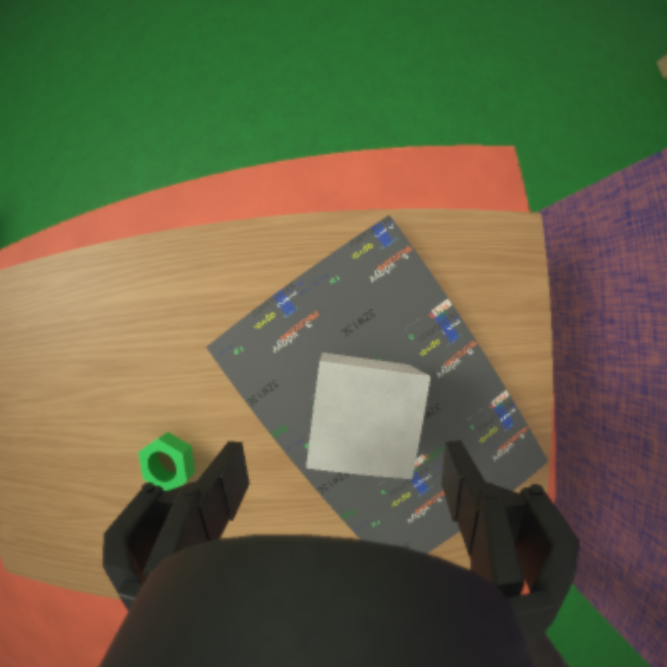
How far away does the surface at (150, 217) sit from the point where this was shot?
270 mm

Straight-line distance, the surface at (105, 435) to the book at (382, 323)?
245 mm

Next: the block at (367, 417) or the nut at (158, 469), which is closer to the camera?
the block

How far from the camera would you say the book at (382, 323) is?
263 mm

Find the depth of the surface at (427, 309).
263 mm

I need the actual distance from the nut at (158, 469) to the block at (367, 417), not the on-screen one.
180 mm

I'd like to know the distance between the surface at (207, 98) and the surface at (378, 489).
1371 mm

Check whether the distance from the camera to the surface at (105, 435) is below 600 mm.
yes

